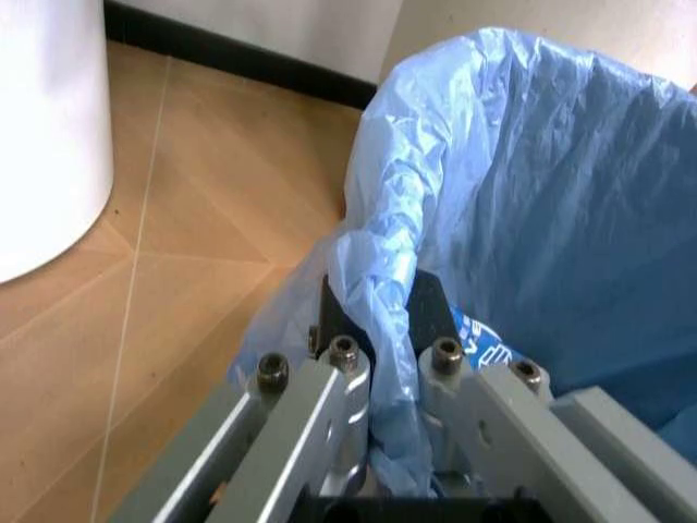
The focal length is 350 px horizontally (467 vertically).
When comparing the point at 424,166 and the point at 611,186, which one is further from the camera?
the point at 611,186

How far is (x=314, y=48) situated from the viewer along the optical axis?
836 millimetres

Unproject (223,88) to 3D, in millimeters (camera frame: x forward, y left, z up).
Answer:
(779, 271, 288)

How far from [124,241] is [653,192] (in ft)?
1.887

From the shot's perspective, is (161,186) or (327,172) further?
(327,172)

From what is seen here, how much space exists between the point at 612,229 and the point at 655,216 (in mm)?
17

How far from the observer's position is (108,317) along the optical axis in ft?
1.448

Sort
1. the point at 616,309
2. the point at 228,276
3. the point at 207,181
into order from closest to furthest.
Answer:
the point at 616,309, the point at 228,276, the point at 207,181

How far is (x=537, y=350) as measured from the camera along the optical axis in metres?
0.221

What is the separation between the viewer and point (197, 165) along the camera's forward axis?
63.0 cm

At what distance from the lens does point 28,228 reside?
40.2 cm

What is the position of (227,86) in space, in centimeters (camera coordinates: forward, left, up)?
(78.8, 26.7, 29.5)

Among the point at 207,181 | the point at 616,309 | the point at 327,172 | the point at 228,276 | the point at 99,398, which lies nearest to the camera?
the point at 616,309

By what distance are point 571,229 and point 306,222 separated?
509 millimetres

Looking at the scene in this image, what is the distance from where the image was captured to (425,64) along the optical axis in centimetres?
12.1

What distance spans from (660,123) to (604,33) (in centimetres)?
27.7

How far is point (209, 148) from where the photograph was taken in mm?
664

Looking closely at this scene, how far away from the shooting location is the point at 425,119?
11.0 centimetres

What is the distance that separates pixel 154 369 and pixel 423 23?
48.6 cm

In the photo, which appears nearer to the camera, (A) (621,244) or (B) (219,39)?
(A) (621,244)

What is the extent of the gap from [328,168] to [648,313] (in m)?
0.636

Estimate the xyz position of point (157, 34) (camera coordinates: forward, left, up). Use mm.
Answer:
(745, 402, 364)

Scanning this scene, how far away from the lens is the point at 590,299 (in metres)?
0.198
